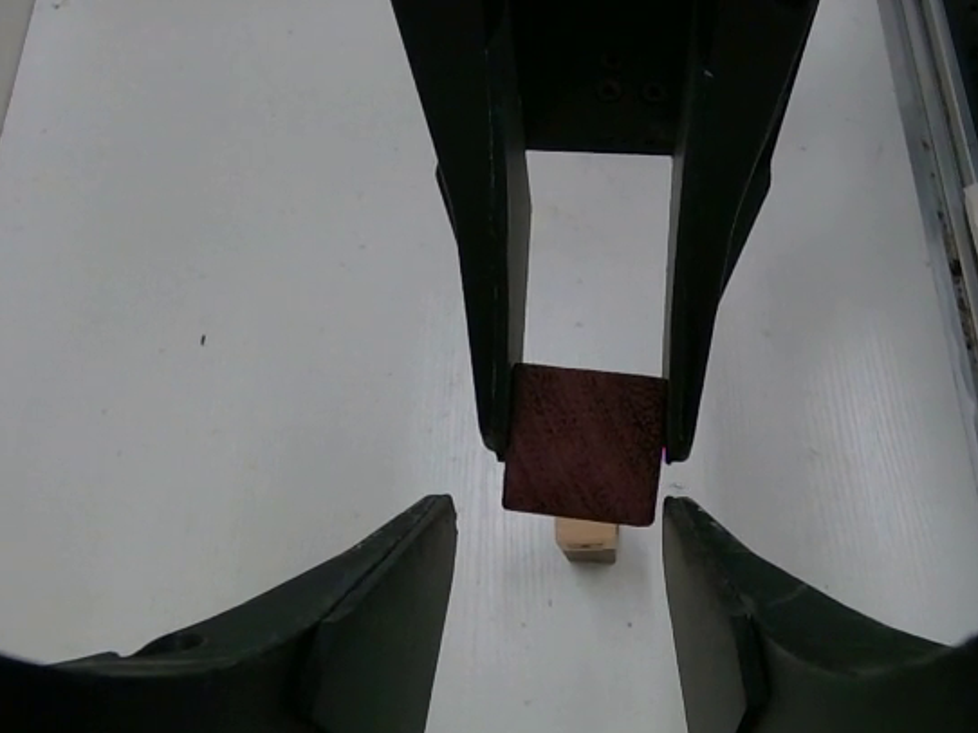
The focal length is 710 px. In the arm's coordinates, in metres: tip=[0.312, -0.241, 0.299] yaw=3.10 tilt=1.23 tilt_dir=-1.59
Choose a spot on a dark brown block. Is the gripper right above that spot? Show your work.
Dark brown block: pixel (585, 452)
Spot straight below the gripper: (553, 513)
Error right in the picture ≈ 0.008 m
Error up in the picture ≈ 0.008 m
Picture right, in the arm's axes = (cos(yaw), sin(yaw)) = (cos(3.10), sin(3.10)) = (-0.999, 0.042)
Picture up, in the arm's axes = (-sin(yaw), cos(yaw)) = (-0.042, -0.999)
Move = error right × picture right + error up × picture up = 0.008 × (-0.999, 0.042) + 0.008 × (-0.042, -0.999) = (-0.008, -0.008) m
Target = tip + move = (0.312, -0.241) + (-0.008, -0.008) = (0.304, -0.249) m
Distance to move = √((-0.008)² + (-0.008)²) = 0.011 m
Lined up (within 0.02 m)? 0.011 < 0.02, so yes
